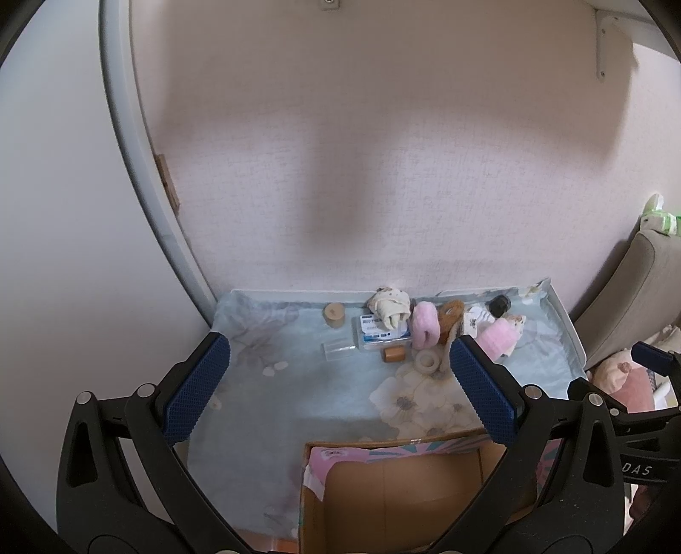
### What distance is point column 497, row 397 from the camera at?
6.5 centimetres

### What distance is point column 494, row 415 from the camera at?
6.5 centimetres

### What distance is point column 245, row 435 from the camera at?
29.3 centimetres

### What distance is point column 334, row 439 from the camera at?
29.5 centimetres

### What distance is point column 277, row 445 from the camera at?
28.6 centimetres

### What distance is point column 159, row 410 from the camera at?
5.7 centimetres

